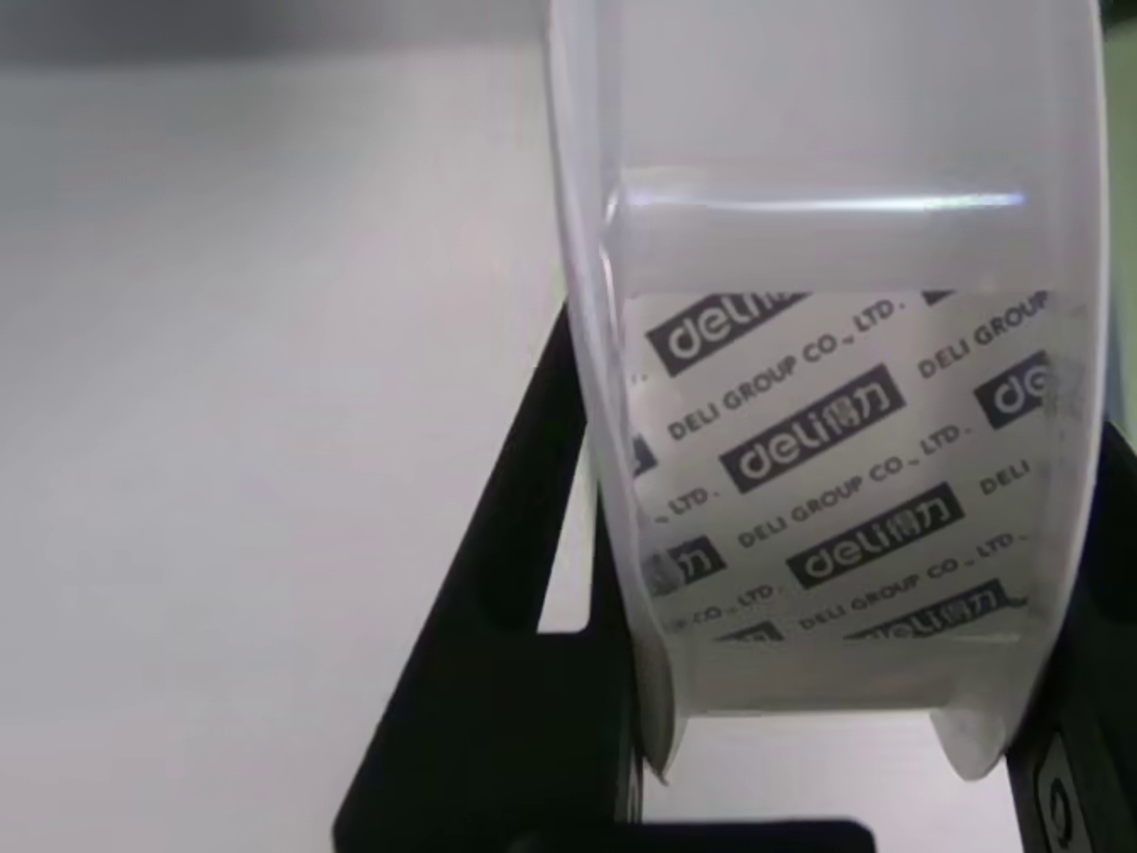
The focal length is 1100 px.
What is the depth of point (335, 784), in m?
0.345
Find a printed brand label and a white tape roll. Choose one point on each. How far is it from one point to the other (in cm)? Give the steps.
Printed brand label: at (843, 462), depth ≈ 8.0 cm
White tape roll: at (834, 227), depth ≈ 7.7 cm
Difference in the image plane ≈ 1.7 cm
Depth difference = 8.0 − 7.7 = 0.3 cm
Total distance = √(difference in the image plane² + depth difference²) = √(1.7² + 0.3²) = 1.7 cm
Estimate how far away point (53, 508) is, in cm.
33.3
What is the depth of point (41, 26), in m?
0.339
